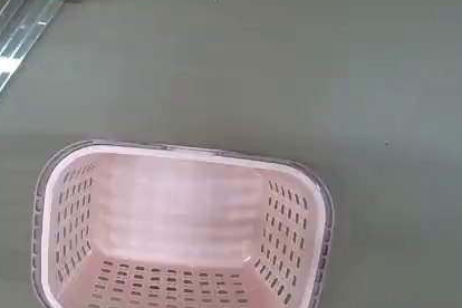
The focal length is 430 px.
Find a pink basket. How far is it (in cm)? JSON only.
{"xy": [182, 239], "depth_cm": 61.3}
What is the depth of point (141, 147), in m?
0.424
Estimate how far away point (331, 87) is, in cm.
57.8
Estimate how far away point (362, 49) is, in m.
0.568
